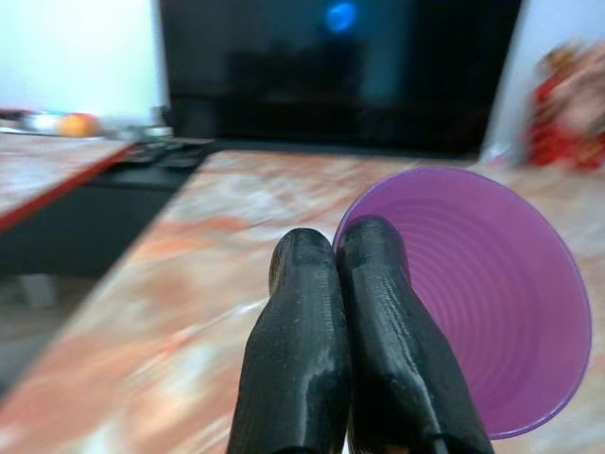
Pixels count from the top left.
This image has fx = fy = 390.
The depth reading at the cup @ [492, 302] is 0.132 m.
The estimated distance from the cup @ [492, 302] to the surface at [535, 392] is 0.032 m.
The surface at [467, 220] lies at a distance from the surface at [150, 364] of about 0.249 m.
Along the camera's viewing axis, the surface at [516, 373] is 0.115 m out.
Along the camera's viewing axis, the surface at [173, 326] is 0.320 m out.
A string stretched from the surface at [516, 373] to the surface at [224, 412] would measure 0.195 m.
